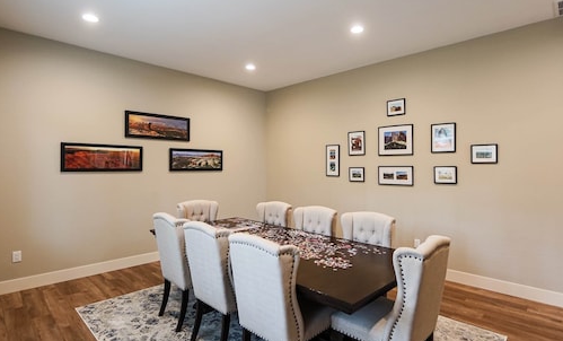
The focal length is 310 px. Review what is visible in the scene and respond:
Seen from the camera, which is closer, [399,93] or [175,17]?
[175,17]

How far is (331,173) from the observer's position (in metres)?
5.08

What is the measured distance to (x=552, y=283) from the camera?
9.95 feet

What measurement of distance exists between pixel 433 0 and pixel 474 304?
9.87ft

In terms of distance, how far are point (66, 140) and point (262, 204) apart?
257cm

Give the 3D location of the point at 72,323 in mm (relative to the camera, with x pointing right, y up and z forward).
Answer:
(-1906, -1404, 2828)

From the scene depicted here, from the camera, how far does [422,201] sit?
3.99 metres

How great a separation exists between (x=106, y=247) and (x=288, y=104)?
374 cm

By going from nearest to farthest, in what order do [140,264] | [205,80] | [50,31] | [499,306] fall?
1. [499,306]
2. [50,31]
3. [140,264]
4. [205,80]

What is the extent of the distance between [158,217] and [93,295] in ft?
5.05

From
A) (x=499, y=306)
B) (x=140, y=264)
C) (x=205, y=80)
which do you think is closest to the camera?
(x=499, y=306)

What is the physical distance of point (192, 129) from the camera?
5177 millimetres

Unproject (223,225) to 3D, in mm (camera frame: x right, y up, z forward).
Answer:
(-656, -635, 3544)

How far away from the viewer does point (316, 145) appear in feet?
17.4

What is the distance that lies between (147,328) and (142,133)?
2.82m

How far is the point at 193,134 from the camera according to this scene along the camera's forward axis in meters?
5.19

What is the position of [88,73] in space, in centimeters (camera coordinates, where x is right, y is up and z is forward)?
(-249, 124, 417)

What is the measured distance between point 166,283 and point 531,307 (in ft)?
12.0

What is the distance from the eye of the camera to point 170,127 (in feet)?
16.1

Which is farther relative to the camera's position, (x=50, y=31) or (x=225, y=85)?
(x=225, y=85)

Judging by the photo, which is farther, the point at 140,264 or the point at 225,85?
the point at 225,85

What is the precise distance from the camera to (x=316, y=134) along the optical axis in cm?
532

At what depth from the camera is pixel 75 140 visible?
4.05m
